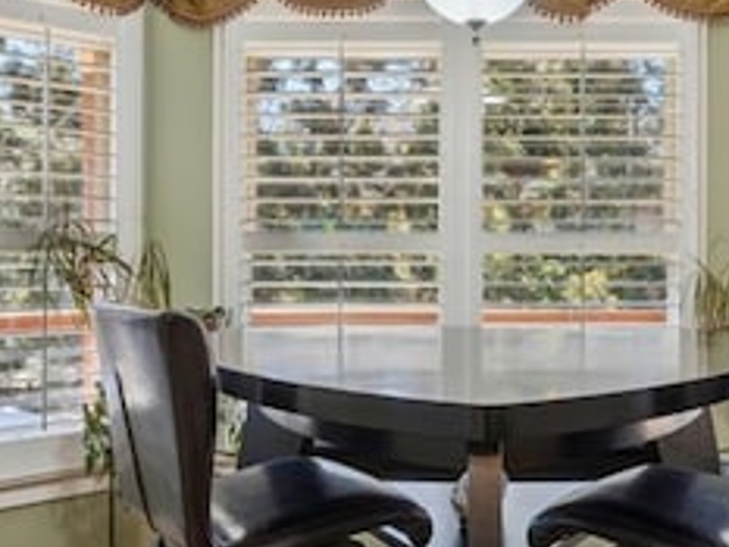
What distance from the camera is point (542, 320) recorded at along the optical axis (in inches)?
137

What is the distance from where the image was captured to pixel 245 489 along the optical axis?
1.84m

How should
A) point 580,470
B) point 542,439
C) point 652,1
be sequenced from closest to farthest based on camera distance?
1. point 542,439
2. point 580,470
3. point 652,1

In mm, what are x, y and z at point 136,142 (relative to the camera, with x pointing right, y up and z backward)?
(-820, 485, -3526)

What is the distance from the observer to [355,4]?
11.3 ft

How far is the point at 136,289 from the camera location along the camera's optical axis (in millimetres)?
3474

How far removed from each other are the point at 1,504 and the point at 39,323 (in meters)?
0.62

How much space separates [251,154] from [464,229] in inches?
33.9

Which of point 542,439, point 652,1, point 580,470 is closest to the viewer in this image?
point 542,439

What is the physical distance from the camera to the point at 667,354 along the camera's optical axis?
1.91 metres

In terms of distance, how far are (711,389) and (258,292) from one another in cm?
230

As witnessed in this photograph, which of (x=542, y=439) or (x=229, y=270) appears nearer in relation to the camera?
(x=542, y=439)

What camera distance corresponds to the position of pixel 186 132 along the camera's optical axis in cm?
361

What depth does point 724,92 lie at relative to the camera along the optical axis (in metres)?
3.38

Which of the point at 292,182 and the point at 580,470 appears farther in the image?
the point at 292,182

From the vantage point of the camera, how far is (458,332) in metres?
2.38

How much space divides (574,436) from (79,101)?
2.49 m

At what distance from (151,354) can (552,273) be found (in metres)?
2.25

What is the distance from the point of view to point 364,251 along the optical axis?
11.7ft

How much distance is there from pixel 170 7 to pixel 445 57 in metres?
1.03

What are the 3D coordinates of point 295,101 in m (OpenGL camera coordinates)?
(-0.25, 0.66, -3.58)

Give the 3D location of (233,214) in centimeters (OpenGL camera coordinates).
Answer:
(-48, 23, -360)

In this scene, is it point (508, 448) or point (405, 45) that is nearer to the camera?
point (508, 448)
